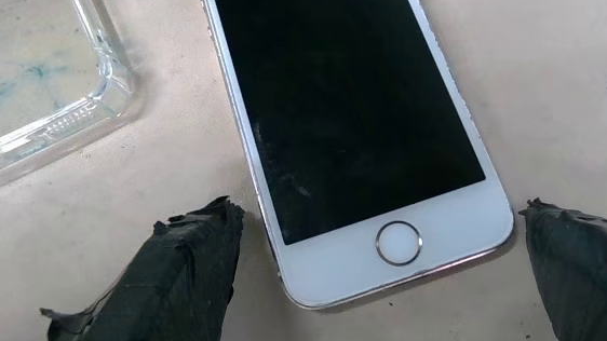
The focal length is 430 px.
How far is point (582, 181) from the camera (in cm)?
10.6
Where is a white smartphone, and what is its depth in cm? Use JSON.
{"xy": [380, 192], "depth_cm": 9.9}
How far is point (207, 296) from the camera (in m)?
0.078
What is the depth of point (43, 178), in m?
0.114
